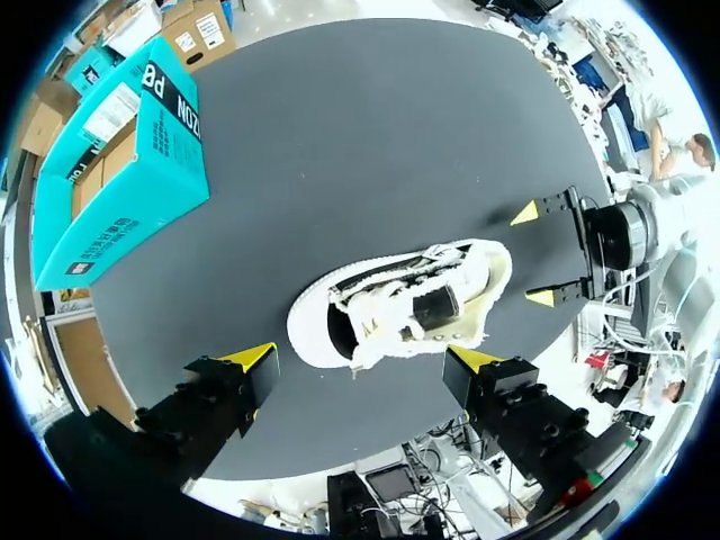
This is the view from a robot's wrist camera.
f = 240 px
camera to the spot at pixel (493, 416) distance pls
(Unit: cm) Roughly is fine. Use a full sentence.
The distance from the camera to the spot at pixel (493, 416) is 6 cm.
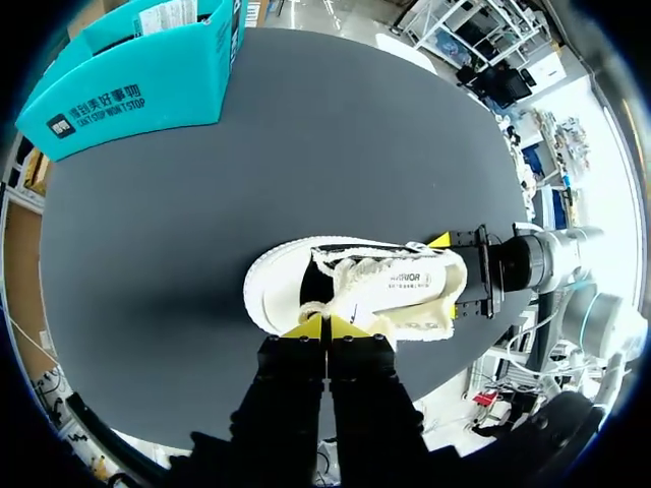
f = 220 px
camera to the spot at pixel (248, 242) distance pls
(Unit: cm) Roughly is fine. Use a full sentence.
The distance from the camera to the spot at pixel (248, 242) is 21 cm.
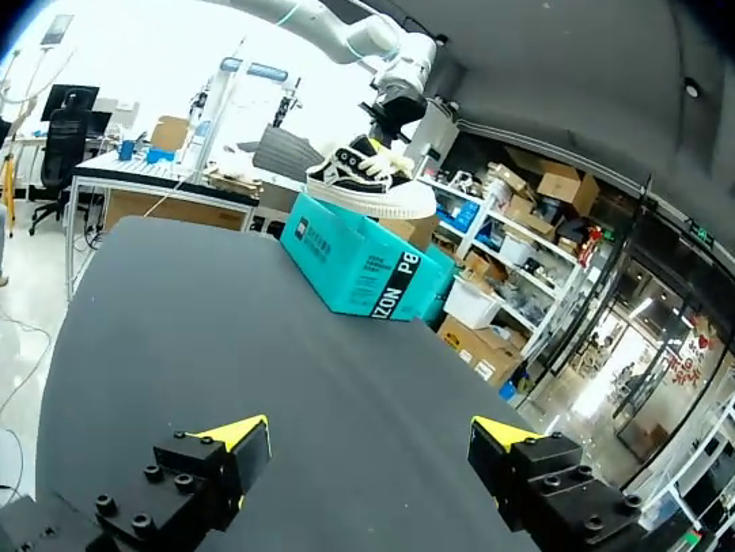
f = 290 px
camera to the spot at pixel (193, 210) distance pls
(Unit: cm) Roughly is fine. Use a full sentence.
The distance from the camera to the spot at pixel (193, 210) is 109 cm.
